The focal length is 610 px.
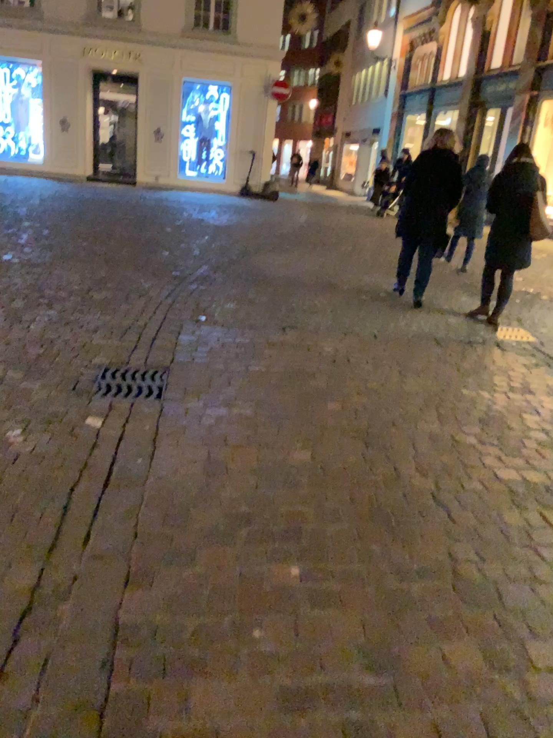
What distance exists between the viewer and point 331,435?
2.98 m

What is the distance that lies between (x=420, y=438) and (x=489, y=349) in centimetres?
200

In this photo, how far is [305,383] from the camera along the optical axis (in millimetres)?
3639

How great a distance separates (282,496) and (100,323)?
2584mm

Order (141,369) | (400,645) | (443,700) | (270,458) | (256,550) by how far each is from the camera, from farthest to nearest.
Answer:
(141,369) > (270,458) > (256,550) > (400,645) > (443,700)

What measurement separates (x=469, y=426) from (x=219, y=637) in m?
2.00

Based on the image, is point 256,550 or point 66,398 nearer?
point 256,550

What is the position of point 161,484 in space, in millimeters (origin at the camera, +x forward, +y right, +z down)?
(2453, -461, 498)

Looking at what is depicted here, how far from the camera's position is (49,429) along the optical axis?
111 inches

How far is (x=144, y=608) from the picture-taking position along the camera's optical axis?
5.86ft

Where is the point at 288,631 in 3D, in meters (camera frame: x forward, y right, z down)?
(1.73, 0.04, 0.77)

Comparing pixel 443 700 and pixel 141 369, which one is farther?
pixel 141 369

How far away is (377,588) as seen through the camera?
6.34ft

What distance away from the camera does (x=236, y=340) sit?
4352mm

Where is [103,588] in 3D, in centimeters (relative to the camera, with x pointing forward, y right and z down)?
(186, -53, 69)

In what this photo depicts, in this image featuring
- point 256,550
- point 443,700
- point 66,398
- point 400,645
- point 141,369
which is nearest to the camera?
point 443,700

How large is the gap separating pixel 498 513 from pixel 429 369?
5.83 feet

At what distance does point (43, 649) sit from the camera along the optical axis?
162 cm

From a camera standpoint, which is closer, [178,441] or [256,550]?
[256,550]

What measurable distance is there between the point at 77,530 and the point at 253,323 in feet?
9.38

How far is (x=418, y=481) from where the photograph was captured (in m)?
2.61

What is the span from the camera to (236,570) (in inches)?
77.5

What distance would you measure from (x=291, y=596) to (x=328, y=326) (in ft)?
10.5
